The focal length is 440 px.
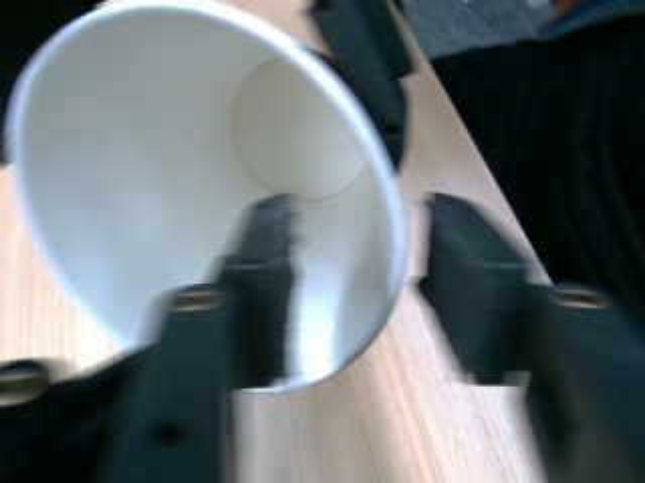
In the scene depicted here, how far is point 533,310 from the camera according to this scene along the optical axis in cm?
7.7

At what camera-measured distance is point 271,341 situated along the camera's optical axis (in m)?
0.084

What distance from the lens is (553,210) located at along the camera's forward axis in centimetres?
27.4

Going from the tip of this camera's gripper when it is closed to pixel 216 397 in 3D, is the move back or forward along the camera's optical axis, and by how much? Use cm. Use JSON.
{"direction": "back", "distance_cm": 5.1}

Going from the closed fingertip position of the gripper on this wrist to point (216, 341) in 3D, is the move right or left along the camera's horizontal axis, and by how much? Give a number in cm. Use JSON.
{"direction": "left", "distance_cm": 2.3}

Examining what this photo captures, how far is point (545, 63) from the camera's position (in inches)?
13.26

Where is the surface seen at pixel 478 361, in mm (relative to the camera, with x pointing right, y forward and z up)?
(31, 85, -23)

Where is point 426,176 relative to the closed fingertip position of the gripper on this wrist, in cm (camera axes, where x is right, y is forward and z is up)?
(5.3, 14.5, 3.3)

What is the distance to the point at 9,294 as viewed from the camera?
0.285m

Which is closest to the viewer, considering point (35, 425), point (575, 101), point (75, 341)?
point (35, 425)

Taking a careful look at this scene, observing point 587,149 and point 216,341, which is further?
point 587,149

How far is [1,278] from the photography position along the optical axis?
292 millimetres

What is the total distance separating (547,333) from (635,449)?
0.024 meters

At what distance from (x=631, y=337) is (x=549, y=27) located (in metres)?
0.365

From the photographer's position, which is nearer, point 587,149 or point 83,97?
point 83,97

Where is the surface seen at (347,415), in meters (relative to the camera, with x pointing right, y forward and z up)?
(0.012, 0.210, -0.084)

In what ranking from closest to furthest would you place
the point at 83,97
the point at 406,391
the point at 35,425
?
the point at 35,425 < the point at 83,97 < the point at 406,391

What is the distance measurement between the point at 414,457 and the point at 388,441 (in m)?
0.013

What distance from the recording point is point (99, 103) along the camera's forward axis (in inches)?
4.64

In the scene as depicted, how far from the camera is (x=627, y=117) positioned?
0.257 m

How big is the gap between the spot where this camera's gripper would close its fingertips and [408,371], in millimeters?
131

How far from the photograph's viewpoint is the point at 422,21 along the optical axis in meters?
1.130

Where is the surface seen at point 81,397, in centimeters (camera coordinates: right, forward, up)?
(-3.6, 6.6, -2.3)

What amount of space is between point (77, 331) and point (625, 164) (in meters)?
0.340

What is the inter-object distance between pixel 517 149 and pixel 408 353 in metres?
0.187

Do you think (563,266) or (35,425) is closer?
(35,425)

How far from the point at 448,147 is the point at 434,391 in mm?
138
